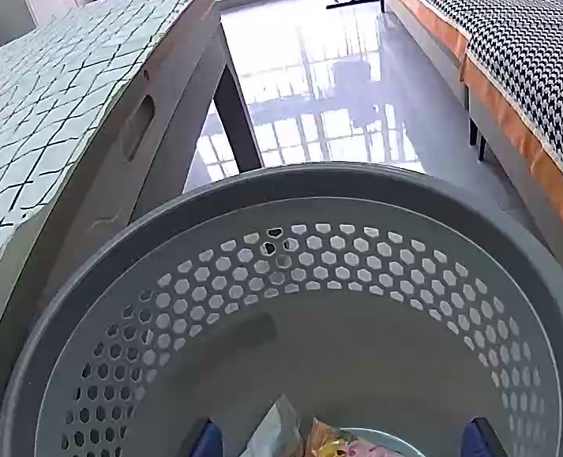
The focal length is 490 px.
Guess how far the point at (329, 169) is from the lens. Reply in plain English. Looks like 10.3 inches.
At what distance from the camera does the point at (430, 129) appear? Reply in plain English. Around 63.3 inches.
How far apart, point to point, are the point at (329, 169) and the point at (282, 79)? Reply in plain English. 80.7 inches
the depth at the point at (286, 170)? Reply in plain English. 10.6 inches from the camera.
